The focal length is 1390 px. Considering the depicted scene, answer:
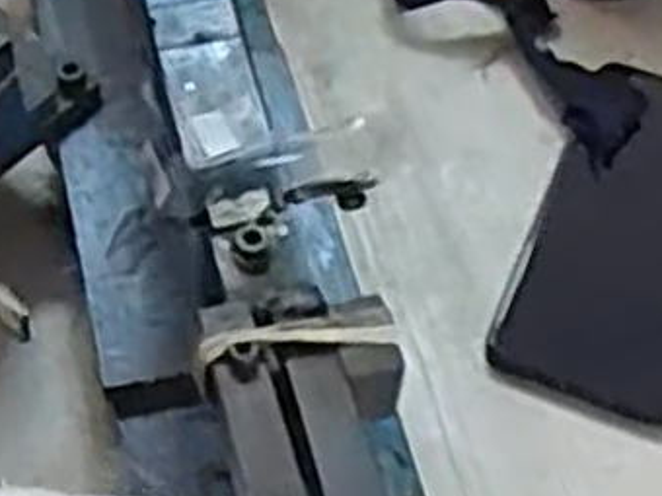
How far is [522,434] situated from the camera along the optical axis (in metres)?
0.549

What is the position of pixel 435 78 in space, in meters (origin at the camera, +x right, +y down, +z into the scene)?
(0.047, -0.078, 0.650)

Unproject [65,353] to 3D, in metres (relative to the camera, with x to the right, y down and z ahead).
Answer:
(-0.106, 0.042, 0.546)

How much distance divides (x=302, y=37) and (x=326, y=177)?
0.869ft

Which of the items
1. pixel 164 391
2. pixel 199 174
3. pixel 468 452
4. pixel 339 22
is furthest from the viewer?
pixel 339 22

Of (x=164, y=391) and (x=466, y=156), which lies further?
(x=466, y=156)

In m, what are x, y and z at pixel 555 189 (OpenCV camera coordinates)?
(0.094, -0.025, 0.602)

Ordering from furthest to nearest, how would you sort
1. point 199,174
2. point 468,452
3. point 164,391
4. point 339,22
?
point 339,22 > point 468,452 > point 164,391 > point 199,174

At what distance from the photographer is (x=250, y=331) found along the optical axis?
372 millimetres

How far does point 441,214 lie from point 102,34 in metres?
0.168

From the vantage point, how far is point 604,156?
0.614 m

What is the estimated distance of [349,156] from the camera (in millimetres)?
410

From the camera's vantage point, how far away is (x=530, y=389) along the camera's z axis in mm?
559

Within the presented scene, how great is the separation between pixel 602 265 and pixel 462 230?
5.8 centimetres

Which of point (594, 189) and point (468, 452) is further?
point (594, 189)

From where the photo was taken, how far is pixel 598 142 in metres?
0.615

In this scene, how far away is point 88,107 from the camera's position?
54.9 cm

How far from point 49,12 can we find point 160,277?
0.163 meters

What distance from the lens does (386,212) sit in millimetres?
606

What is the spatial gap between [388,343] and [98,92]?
8.84 inches

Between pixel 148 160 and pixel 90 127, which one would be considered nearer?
pixel 148 160

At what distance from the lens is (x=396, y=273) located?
23.24 inches
